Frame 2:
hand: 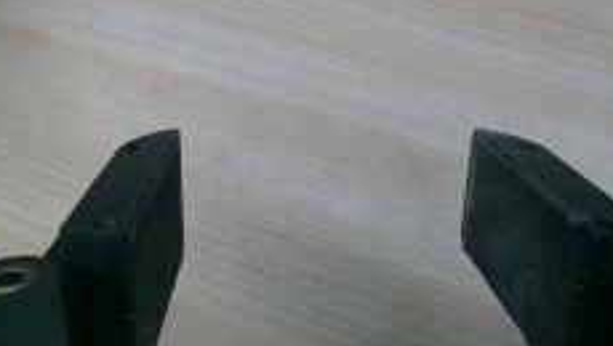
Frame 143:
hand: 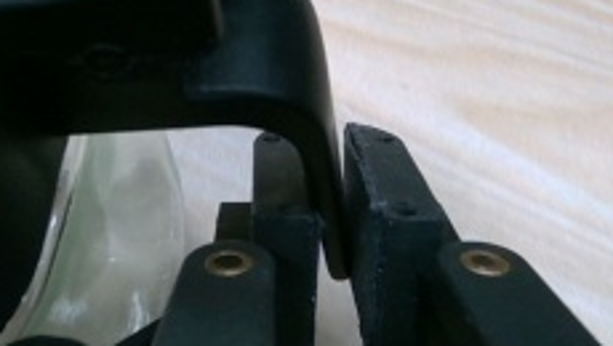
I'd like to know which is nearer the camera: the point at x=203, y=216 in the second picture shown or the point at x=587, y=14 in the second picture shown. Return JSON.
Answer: {"estimate": "point at x=203, y=216 in the second picture shown"}
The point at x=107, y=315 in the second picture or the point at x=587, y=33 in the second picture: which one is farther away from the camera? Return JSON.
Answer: {"estimate": "point at x=587, y=33 in the second picture"}
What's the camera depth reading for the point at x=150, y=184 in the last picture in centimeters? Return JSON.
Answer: {"estimate_cm": 11.4}
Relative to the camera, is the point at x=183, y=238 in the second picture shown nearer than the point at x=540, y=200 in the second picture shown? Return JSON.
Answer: {"estimate": true}
